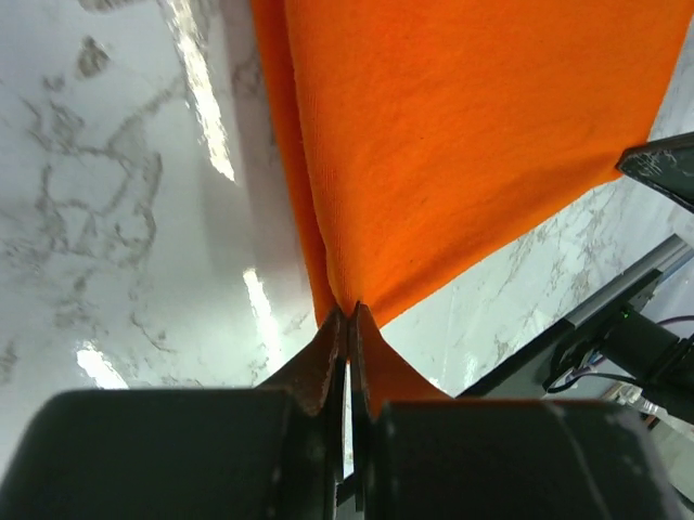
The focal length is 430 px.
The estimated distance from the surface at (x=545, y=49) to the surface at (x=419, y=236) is 90 millimeters.
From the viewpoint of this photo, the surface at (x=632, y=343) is 449 millimeters away.
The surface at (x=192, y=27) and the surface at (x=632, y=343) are 506 millimeters apart.
